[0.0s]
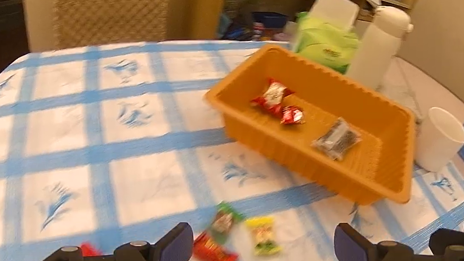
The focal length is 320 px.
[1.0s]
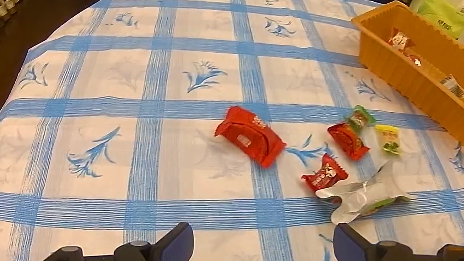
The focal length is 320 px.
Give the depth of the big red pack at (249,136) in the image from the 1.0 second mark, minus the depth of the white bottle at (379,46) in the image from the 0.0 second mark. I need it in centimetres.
-20.4 centimetres.
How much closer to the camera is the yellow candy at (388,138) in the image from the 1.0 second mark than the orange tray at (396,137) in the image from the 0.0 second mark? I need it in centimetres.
11.4 centimetres.
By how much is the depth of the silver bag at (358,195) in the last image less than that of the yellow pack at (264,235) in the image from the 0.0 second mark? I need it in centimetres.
4.6 centimetres.
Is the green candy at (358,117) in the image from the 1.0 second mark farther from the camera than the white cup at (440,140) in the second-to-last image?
No.
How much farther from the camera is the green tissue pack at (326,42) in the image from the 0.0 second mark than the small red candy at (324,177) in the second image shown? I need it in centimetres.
29.9 centimetres.
